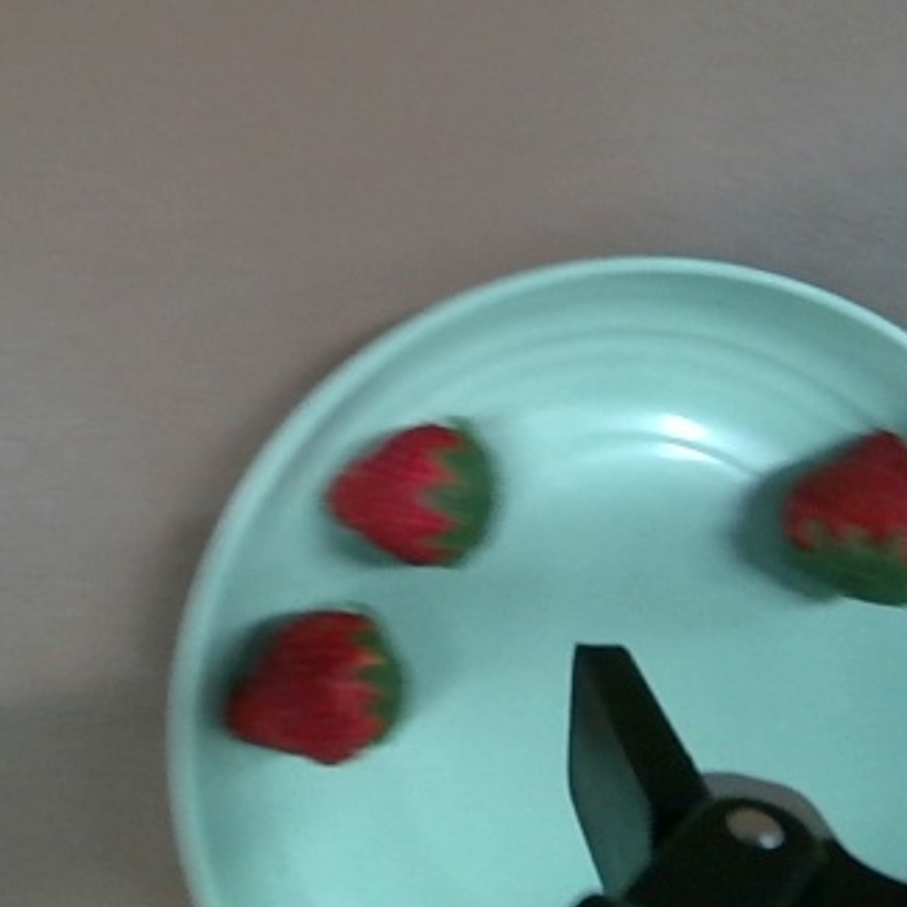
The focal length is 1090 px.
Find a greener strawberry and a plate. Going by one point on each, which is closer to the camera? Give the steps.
Greener strawberry: at (414, 492), depth: about 22.1 cm
Plate: at (643, 394), depth: about 24.6 cm
Depths: 22.1 < 24.6
Closer to the camera: greener strawberry
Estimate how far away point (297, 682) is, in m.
0.223
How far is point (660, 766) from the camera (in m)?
0.117
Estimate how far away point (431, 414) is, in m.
0.241
